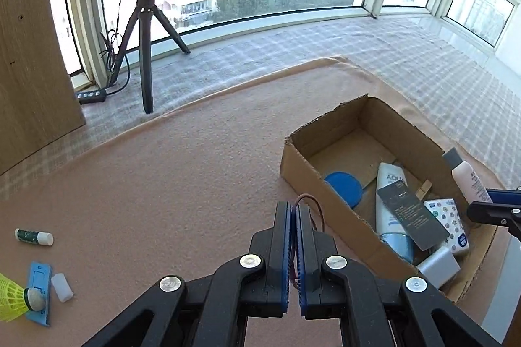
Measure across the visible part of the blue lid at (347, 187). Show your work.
Physical span ≈ 5.1 cm
Edge pixels: (333, 172), (360, 200)
Apparent span = √((360 - 333)² + (200 - 172)²) = 39 px
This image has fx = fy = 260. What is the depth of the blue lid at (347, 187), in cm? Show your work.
Distance = focal length × physical span / apparent span = 260 × 5.1 / 39 = 34.0 cm
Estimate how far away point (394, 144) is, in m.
0.389
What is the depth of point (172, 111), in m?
0.392
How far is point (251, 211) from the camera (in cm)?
30.3
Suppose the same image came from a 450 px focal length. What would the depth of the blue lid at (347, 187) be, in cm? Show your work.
Distance = focal length × physical span / apparent span = 450 × 5.1 / 39 = 58.8 cm
